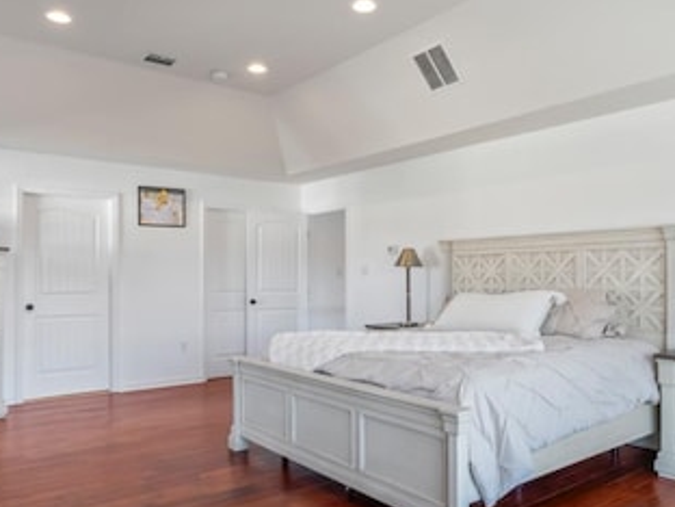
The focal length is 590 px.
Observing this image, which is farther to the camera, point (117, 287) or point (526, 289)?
point (117, 287)

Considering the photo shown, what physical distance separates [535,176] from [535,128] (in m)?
0.38

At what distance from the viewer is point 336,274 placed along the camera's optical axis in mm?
7887

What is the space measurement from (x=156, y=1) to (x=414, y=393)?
2.78 metres

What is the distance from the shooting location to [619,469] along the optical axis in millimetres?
3544

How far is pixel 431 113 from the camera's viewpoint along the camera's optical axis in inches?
185

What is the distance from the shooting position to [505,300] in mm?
4191

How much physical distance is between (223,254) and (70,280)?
1765 mm

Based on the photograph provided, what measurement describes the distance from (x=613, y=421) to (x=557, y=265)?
1523 mm

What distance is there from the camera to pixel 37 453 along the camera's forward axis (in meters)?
3.91

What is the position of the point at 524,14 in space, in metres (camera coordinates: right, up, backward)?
(1.12, 1.42, -3.51)

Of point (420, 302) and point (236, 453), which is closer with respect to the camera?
point (236, 453)

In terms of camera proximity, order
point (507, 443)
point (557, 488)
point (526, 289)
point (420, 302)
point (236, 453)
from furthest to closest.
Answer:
point (420, 302) > point (526, 289) > point (236, 453) > point (557, 488) > point (507, 443)

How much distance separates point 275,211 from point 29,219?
2.70 m

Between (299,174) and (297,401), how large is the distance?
12.3 feet

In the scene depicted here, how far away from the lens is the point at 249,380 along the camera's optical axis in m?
3.85

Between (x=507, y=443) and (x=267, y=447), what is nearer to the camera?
(x=507, y=443)

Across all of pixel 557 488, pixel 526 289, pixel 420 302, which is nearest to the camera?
pixel 557 488

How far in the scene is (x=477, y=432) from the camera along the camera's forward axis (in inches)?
98.4

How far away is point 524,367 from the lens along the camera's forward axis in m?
2.85

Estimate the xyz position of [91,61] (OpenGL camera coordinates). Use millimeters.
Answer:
(-1897, 1476, -4622)

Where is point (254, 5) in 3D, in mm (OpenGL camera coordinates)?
(-510, 1527, -3680)

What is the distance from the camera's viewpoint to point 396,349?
339cm
